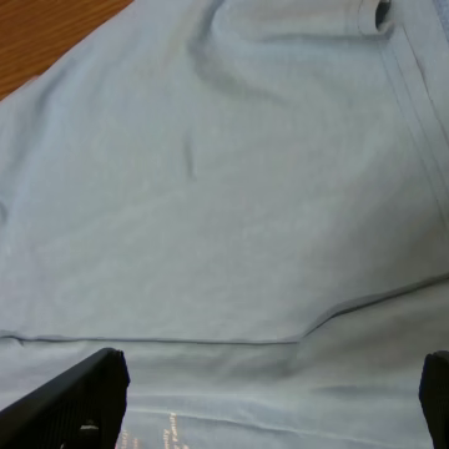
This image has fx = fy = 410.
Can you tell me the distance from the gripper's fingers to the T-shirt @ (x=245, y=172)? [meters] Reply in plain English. Right now, the T-shirt @ (x=245, y=172) is 0.177 meters from the gripper tips.
